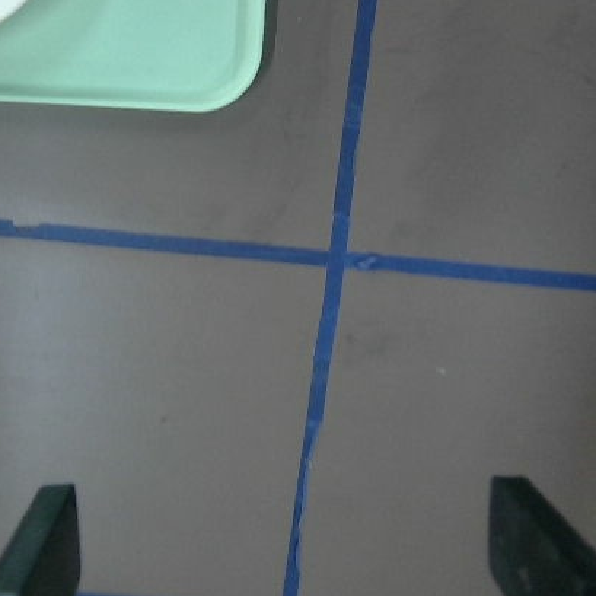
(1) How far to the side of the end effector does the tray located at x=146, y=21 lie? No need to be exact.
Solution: 2 in to the left
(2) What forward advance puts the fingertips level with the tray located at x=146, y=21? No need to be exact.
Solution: 9 in
